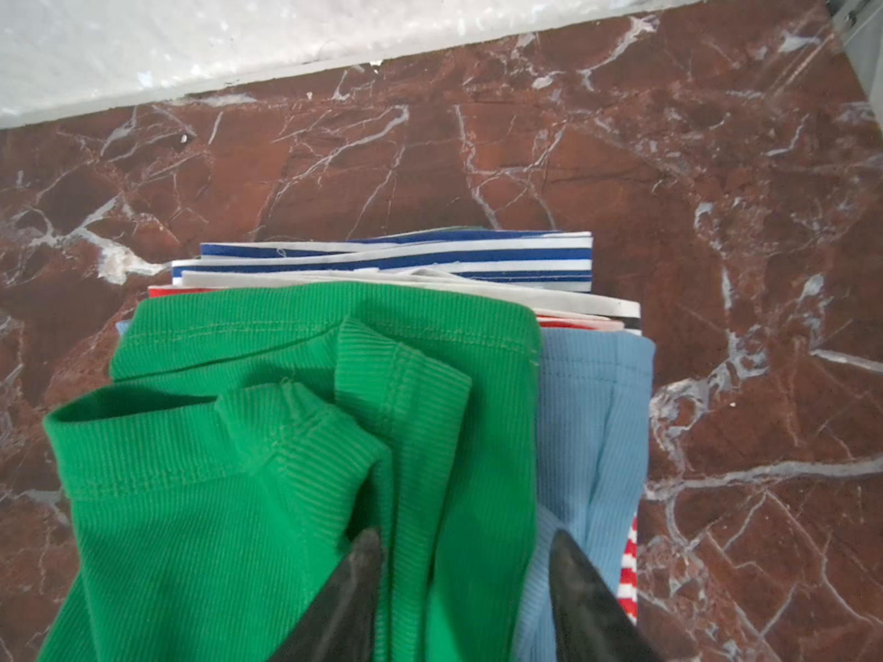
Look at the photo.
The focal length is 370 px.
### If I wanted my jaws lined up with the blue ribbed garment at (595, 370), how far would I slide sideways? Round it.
5cm right

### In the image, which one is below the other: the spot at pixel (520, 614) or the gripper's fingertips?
the spot at pixel (520, 614)

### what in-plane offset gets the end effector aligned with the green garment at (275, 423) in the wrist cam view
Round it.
6cm left / 2cm up

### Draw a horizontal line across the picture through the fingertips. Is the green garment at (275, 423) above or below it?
above

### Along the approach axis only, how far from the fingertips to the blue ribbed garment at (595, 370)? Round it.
5cm

